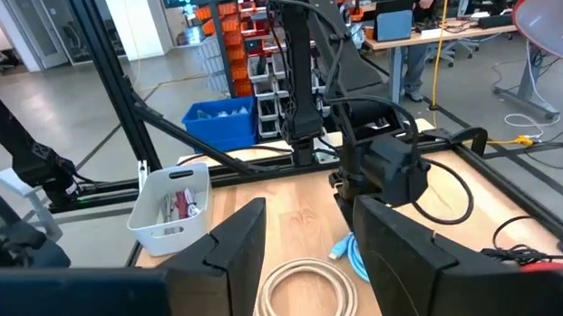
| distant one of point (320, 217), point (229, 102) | point (229, 102) |
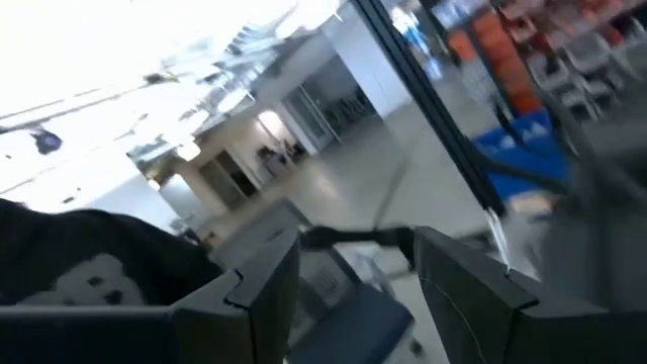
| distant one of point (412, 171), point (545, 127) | point (412, 171) |
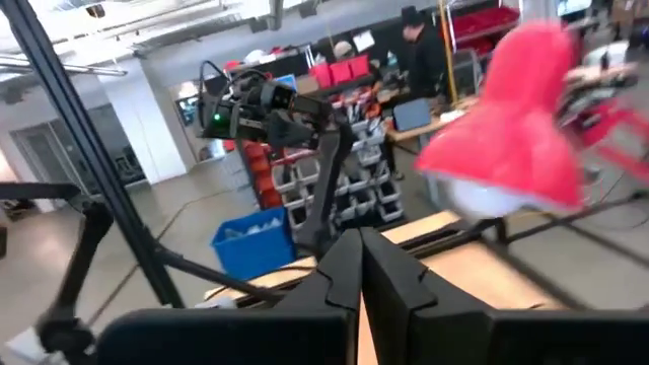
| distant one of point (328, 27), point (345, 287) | point (328, 27) |
